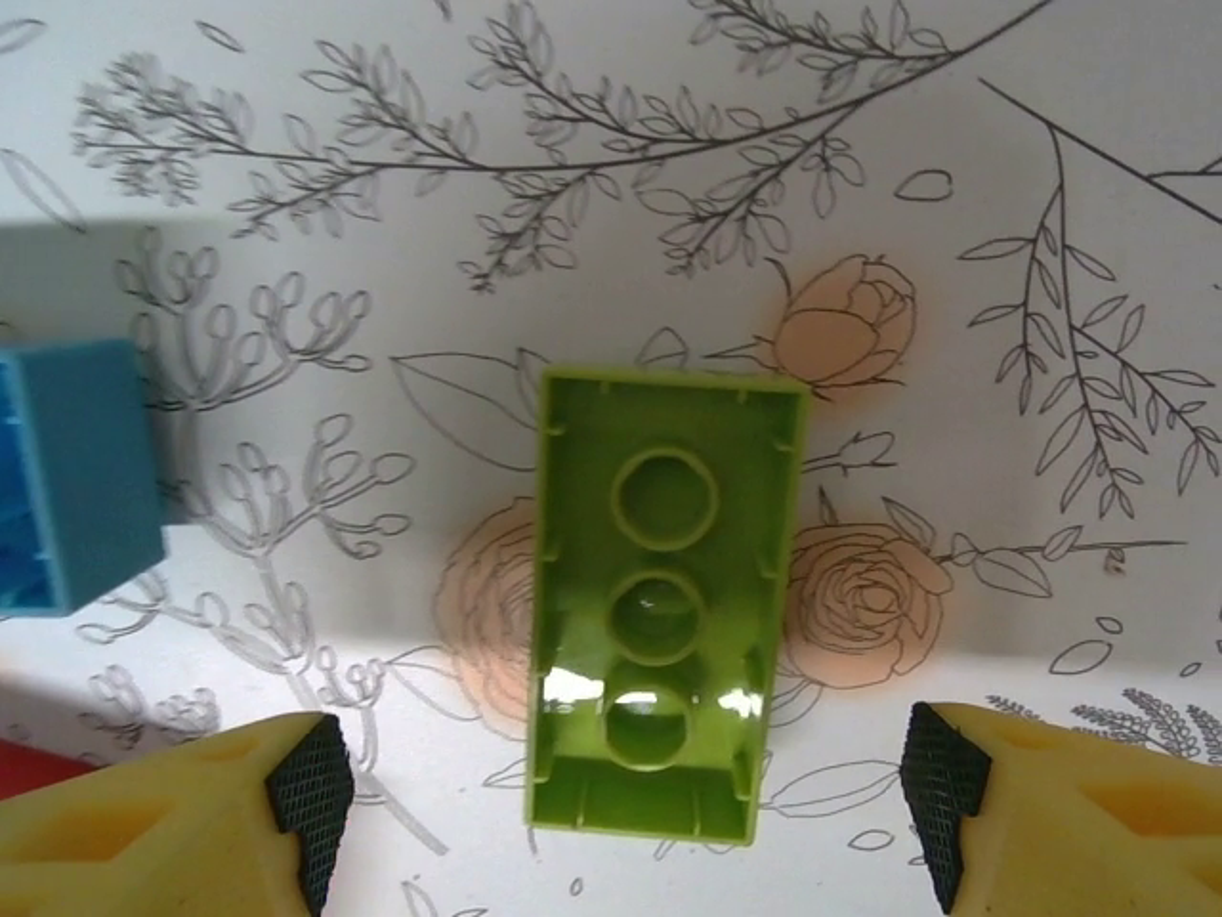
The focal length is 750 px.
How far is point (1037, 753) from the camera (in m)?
0.074
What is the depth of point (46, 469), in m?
0.084
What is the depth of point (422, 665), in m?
0.113
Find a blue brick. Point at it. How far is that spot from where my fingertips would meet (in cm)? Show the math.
Where the fingertips would meet: pixel (626, 742), depth ≈ 9.3 cm
Blue brick: pixel (67, 469), depth ≈ 8.7 cm
Forward = object depth - fingertip depth = 8.7 - 9.3 = -0.6 cm
Right of the fingertips ≈ -6.6 cm
Down from the fingertips ≈ -3.4 cm
Total distance = sqrt(forward^2 + right^2 + down^2) = sqrt((-0.6)^2 + (-6.6)^2 + (-3.4)^2) = 7.4 cm
